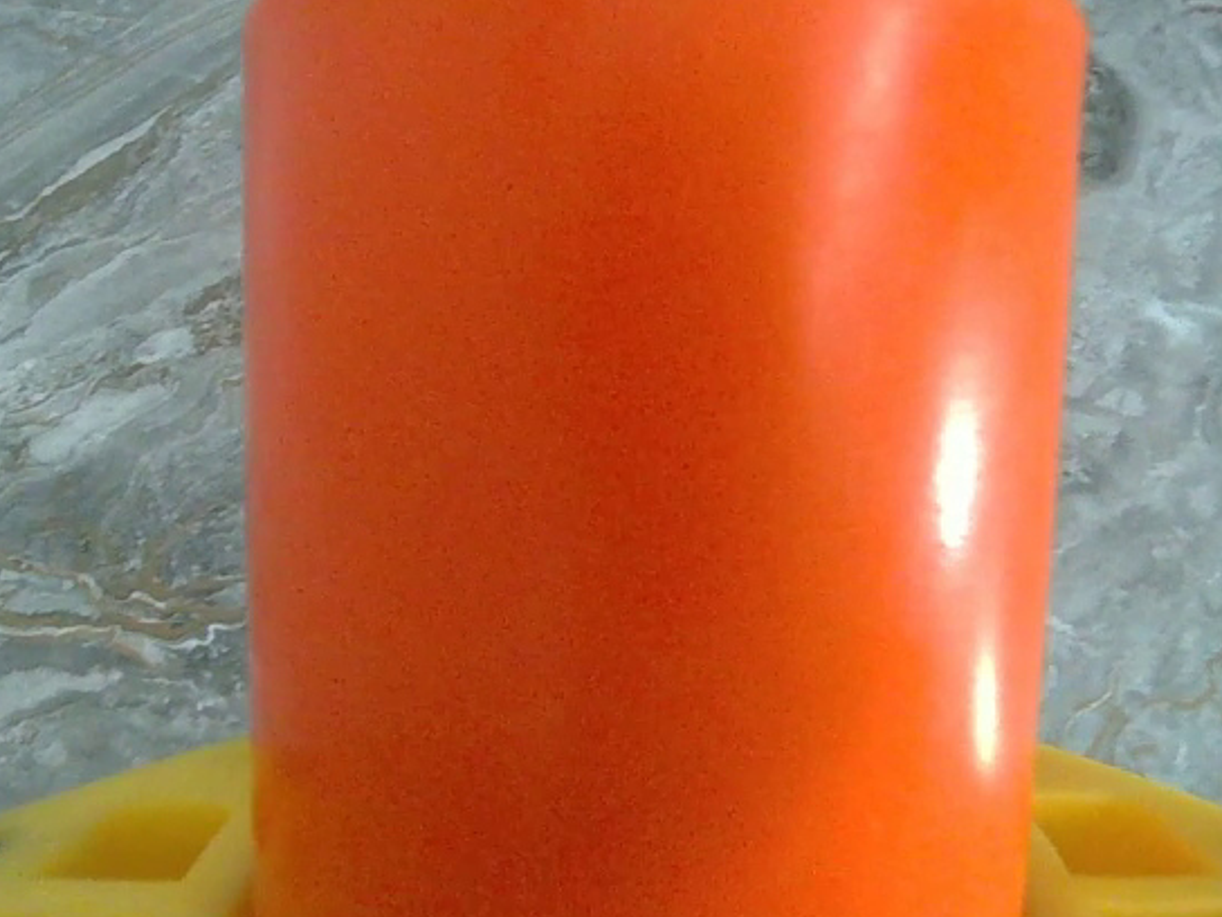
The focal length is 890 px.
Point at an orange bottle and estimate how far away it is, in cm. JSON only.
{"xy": [661, 196], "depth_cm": 4.8}
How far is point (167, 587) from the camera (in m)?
0.229
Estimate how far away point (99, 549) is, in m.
0.233
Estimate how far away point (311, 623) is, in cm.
5.6
